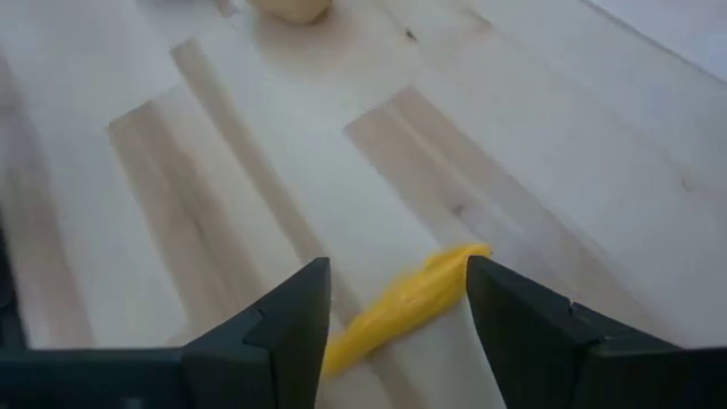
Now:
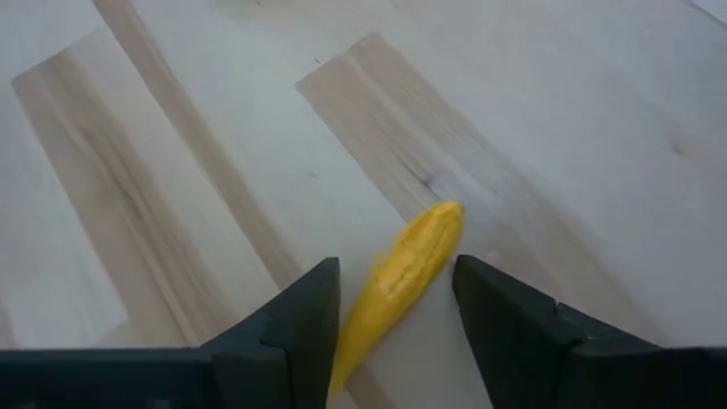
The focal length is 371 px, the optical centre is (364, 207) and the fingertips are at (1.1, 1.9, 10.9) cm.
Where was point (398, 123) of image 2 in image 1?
[432, 161]
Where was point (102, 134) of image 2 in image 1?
[178, 168]
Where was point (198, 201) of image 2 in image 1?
[256, 224]
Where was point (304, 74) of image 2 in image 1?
[350, 120]
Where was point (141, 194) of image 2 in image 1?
[206, 216]
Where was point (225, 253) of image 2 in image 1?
[277, 269]
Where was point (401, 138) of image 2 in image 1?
[435, 174]
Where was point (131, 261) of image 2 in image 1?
[194, 272]
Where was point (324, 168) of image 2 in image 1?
[365, 198]
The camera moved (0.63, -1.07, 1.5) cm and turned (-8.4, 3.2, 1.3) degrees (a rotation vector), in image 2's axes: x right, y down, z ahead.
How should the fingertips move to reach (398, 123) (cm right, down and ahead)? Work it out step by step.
In image 1: (432, 161)
Lens distortion: small
With the camera's turn undone = (432, 161) rotated by (8.4, -3.2, -1.3) degrees = (411, 104)
Parallax in y = 104 - 123 = -19 px
Pixels from centre = 104 - 207 = -103 px
Depth = (focal length * move down - pixels from centre * move ahead) / parallax = (371 * (-1.07) - (-103) * 1.5) / (-19) = (-396.97 - (-154.5)) / (-19) = -242.47 / (-19) = 12.8 cm
Right of the camera = (x - centre x) * depth / focal length = (398 - 364) * 12.8 / 371 = 1.2 cm
Down from the camera = (y - centre y) * depth / focal length = (123 - 207) * 12.8 / 371 = -2.9 cm
From the fingertips = (right, down, depth) - fingertips = (1.2, -2.9, 12.8) - (1.1, 1.9, 10.9) = (0.1, -4.8, 1.9) cm
Between the fingers? no
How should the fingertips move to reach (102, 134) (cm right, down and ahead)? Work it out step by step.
In image 1: (178, 168)
Lens distortion: small
With the camera's turn undone = (178, 168) rotated by (8.4, -3.2, -1.3) degrees = (144, 114)
Parallax in x = 144 - 102 = 42 px
Pixels from centre = 144 - 364 = -220 px
Depth = (focal length * move right - pixels from centre * move ahead) / parallax = (371 * 0.63 - (-220) * 1.5) / 42 = (233.73 - (-330)) / 42 = 563.73 / 42 = 13.4 cm
Right of the camera ~ -9.6 cm
Down from the camera ~ -2.7 cm
From the fingertips = (right, down, depth) - fingertips = (-9.6, -2.7, 13.4) - (1.1, 1.9, 10.9) = (-10.7, -4.6, 2.5) cm
Between the fingers? no
